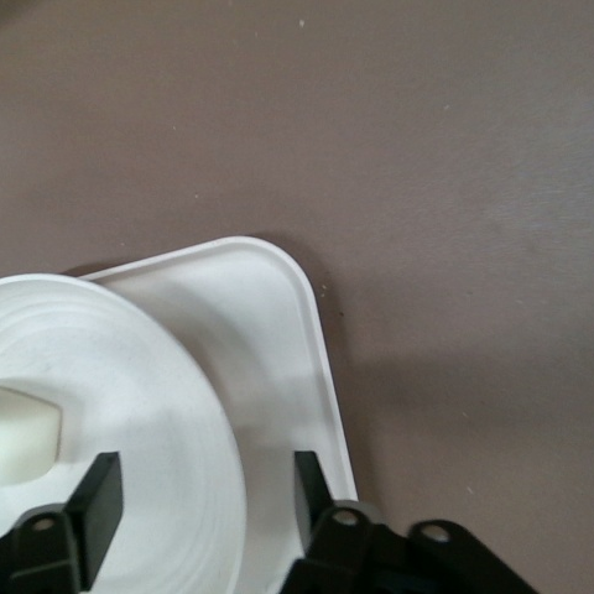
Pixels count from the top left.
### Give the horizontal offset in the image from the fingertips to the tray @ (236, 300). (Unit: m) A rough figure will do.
Right 0.01m

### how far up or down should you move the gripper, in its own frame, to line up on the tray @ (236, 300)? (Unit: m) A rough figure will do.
Up 0.05m

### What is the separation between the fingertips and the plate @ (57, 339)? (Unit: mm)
105mm

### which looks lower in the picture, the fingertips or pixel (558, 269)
The fingertips

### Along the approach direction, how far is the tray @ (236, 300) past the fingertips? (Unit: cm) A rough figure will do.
6cm

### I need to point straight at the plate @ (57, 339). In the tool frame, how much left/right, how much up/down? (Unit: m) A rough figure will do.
Left 0.07m and up 0.03m

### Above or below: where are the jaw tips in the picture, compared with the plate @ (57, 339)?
Below

